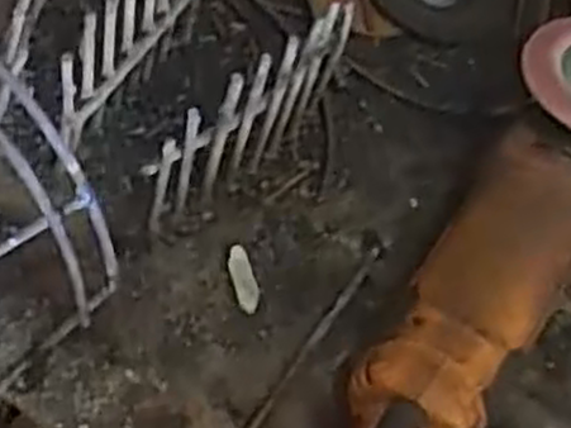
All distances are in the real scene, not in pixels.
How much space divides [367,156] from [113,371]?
212 mm

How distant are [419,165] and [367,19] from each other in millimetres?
110

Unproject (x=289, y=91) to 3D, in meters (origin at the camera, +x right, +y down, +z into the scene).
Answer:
(0.001, -0.066, 0.538)

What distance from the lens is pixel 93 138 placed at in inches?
21.47

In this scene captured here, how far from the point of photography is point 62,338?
468 mm

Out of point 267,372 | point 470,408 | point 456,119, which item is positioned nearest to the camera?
point 470,408

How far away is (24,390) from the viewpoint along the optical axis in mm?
455

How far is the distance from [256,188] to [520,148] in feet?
0.461

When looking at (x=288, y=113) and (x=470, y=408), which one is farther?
(x=288, y=113)

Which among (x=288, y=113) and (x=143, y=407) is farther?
(x=288, y=113)

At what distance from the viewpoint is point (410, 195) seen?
0.593m

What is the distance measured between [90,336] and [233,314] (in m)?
0.078

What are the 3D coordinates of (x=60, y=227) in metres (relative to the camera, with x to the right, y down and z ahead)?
(-0.098, 0.006, 0.422)

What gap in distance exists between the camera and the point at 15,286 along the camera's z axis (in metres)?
0.482

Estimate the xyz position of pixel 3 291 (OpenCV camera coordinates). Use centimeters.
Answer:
(-14.1, 4.0, 47.9)

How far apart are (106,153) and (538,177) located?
0.741 ft

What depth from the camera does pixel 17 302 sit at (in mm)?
479

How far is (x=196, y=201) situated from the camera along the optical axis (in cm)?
54.4

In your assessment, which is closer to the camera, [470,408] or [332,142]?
[470,408]

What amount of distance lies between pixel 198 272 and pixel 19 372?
0.115 meters

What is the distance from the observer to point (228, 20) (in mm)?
626

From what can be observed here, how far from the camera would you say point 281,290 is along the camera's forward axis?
0.535 m

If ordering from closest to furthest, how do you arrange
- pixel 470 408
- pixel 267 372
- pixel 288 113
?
pixel 470 408 → pixel 267 372 → pixel 288 113
